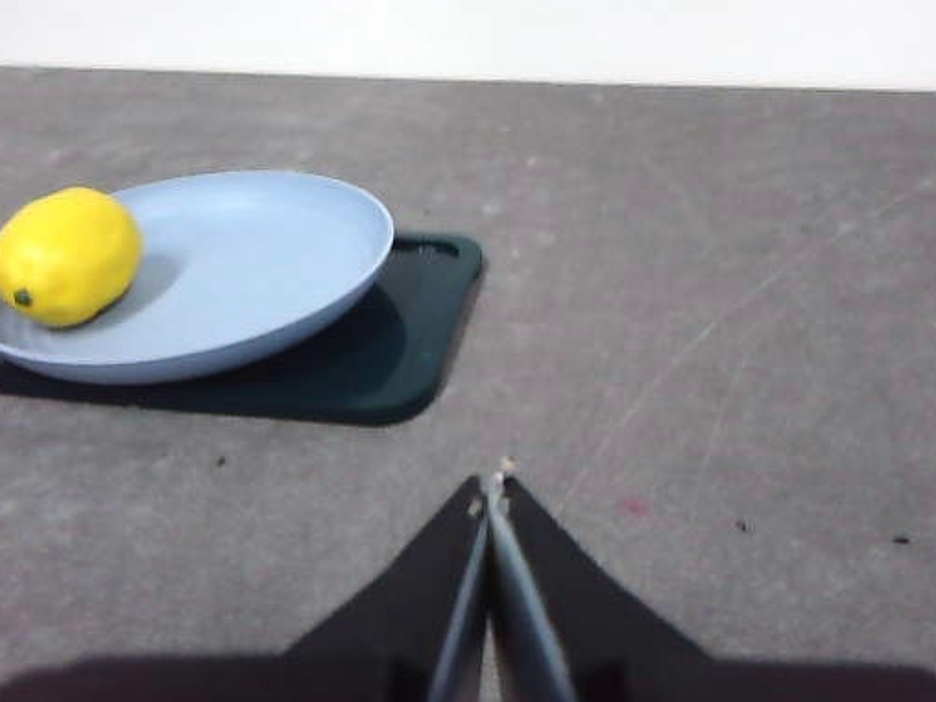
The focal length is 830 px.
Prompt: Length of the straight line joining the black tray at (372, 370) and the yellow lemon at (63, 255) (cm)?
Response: About 14.4 centimeters

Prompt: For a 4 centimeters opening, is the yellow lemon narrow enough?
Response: Nope

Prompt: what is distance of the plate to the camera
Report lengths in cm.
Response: About 44.1 centimeters

